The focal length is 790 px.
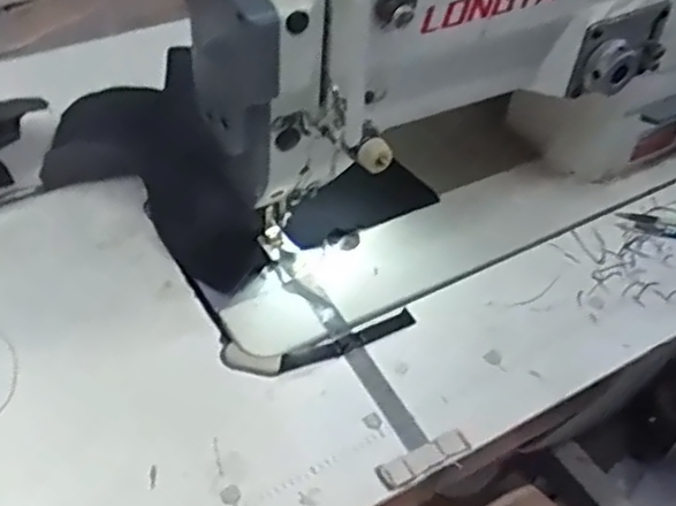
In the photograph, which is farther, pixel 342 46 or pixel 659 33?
pixel 659 33

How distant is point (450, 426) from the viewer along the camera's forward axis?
1.626ft

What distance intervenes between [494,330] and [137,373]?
0.796 ft

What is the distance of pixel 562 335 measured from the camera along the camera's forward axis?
1.791 ft

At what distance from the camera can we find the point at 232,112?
0.450 metres

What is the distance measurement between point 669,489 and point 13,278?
0.995m

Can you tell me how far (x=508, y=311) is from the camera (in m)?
0.557

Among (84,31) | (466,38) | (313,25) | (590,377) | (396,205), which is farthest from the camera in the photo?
(84,31)

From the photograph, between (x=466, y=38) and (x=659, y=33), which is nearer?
(x=466, y=38)

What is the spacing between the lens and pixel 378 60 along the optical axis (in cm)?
43.2

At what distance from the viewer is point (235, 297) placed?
21.76 inches

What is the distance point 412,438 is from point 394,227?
7.00 inches

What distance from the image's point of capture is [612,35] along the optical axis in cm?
51.6

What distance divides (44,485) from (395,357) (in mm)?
230

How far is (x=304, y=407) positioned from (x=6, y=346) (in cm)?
19.8

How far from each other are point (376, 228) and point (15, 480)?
0.297 m

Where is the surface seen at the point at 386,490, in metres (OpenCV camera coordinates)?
(0.029, 0.140, 0.464)

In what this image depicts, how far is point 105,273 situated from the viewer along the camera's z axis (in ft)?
1.842

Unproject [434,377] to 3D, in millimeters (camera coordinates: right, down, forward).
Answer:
(64, 82, 515)

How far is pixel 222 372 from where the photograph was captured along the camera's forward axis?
51.5 cm

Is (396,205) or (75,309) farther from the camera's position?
(396,205)

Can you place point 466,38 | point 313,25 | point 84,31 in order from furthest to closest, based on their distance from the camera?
point 84,31
point 466,38
point 313,25

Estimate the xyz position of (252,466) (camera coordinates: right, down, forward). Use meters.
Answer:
(-0.051, 0.128, 0.470)
